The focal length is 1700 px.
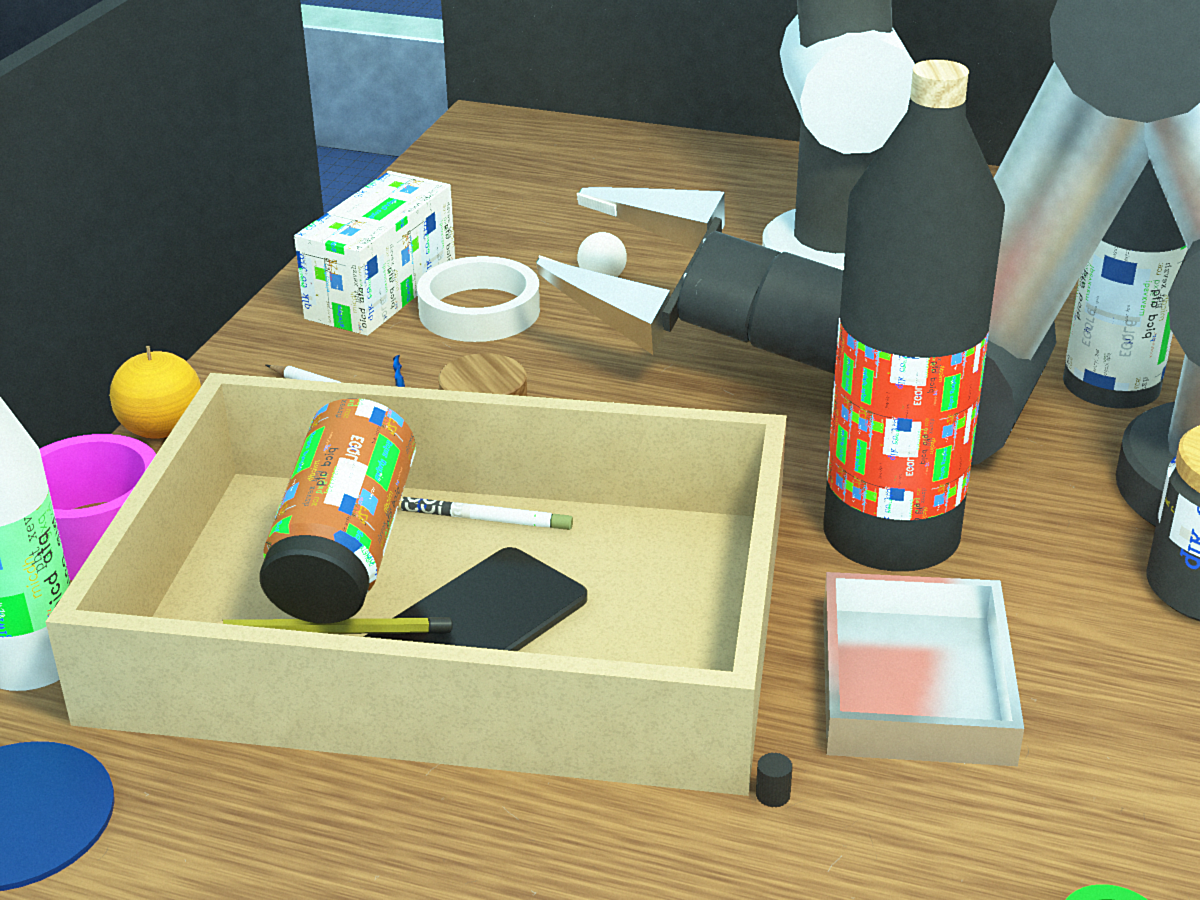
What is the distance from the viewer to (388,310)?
1.334 meters

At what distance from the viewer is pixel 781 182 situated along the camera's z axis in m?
1.540

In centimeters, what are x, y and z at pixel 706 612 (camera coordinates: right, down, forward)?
(6.4, 9.8, 102.8)

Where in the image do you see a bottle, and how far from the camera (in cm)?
(913, 333), 97.0 cm

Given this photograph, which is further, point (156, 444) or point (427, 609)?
point (156, 444)

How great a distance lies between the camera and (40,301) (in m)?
1.395

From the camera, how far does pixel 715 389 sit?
124.6 centimetres

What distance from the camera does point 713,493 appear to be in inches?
43.48

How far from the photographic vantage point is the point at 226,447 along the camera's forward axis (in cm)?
113.4

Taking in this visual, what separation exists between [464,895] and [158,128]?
2.956 ft

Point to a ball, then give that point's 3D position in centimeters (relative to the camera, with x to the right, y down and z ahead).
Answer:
(602, 254), at (0.2, -15.6, 135.8)

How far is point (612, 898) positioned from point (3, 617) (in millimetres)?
377

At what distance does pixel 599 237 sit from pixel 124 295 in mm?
448

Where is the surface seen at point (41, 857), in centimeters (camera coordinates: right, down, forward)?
(-28.5, 20.8, 86.9)

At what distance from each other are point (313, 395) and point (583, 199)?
283 millimetres

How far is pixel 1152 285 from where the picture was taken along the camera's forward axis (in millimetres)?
1164

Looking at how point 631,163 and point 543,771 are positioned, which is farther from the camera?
point 631,163

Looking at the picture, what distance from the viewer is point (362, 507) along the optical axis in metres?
0.959

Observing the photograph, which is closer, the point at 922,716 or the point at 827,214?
the point at 922,716
